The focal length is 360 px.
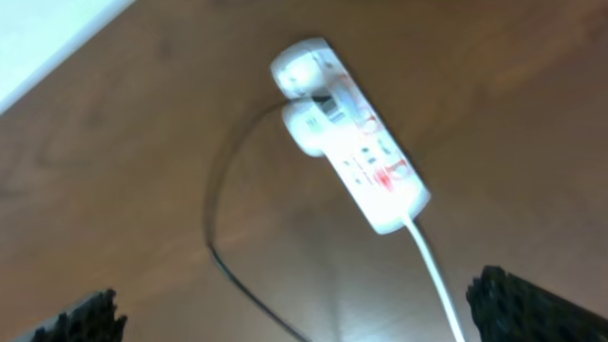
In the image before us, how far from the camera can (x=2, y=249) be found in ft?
1.630

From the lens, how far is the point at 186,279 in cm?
43.7

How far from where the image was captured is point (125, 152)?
0.459 metres

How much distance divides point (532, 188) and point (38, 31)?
594 millimetres

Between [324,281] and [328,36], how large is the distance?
0.276m

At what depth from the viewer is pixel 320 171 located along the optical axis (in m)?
0.408

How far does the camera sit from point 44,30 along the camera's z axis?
43.6 cm

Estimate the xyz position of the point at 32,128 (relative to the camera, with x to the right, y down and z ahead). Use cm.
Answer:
(-39.1, -6.2, 49.2)

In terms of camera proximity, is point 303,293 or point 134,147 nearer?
point 303,293

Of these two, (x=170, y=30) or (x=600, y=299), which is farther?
(x=170, y=30)

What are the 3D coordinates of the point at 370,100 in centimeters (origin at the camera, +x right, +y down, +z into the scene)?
(7.2, -7.7, 40.1)

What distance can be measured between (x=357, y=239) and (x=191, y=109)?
0.833ft

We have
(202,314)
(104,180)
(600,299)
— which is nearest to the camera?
(600,299)

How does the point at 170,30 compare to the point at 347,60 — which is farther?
the point at 170,30

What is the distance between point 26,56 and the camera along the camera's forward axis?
0.453 meters

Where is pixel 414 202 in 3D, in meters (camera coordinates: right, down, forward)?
(0.111, 0.032, 0.371)

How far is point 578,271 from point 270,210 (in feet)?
1.022

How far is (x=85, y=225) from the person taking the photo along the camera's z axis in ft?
1.538

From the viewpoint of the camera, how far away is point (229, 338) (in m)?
0.424

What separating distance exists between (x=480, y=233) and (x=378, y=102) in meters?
0.171

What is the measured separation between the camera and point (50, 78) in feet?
1.603

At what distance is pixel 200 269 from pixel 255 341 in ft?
0.355

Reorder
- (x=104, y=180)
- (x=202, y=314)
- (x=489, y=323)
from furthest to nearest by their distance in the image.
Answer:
(x=104, y=180)
(x=202, y=314)
(x=489, y=323)
